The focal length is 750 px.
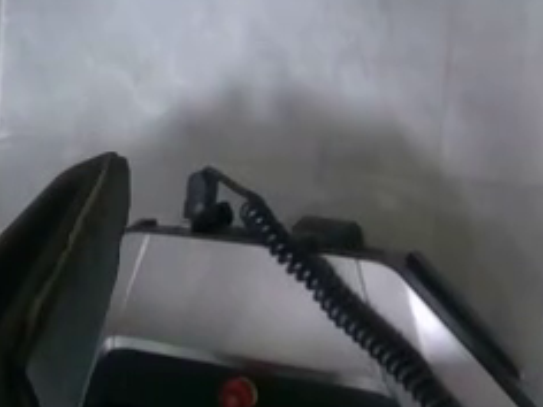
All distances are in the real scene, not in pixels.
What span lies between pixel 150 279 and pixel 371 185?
0.274 m

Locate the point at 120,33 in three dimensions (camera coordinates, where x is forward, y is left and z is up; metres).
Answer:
(0.898, 0.170, 0.197)

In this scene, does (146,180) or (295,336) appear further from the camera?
(146,180)

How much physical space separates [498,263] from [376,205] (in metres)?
0.138

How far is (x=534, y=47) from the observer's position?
0.705m

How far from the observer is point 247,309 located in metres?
0.579

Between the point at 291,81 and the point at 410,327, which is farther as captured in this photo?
the point at 291,81

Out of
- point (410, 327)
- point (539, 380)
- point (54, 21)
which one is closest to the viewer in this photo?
point (410, 327)

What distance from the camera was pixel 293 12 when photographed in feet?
2.651

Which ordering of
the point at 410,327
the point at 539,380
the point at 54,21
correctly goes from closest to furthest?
1. the point at 410,327
2. the point at 539,380
3. the point at 54,21

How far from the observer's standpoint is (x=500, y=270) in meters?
0.729

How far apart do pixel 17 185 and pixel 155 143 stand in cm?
20.4

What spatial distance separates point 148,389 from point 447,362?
23.5 cm

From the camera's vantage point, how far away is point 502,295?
0.729 m

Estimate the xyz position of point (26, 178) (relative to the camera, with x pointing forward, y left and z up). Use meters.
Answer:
(0.968, 0.295, 0.031)

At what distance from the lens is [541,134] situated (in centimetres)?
70.5

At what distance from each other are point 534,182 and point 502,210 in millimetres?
41

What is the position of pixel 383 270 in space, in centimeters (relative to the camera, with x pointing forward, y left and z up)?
(53.4, -8.1, -4.7)

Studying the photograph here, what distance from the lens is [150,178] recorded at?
893 mm

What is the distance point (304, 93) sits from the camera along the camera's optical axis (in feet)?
2.650

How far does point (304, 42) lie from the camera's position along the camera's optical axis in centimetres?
80.5

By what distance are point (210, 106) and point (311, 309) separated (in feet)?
1.186
